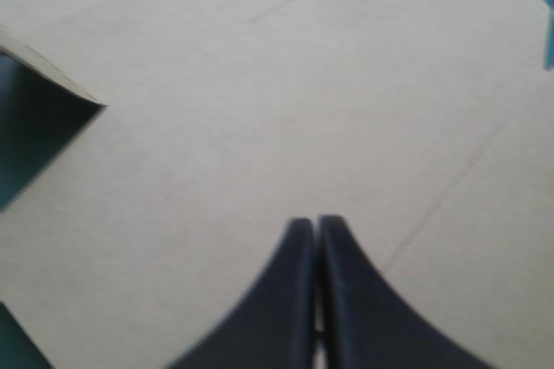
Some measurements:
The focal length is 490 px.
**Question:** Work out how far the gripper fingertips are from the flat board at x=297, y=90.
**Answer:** 22.9 centimeters

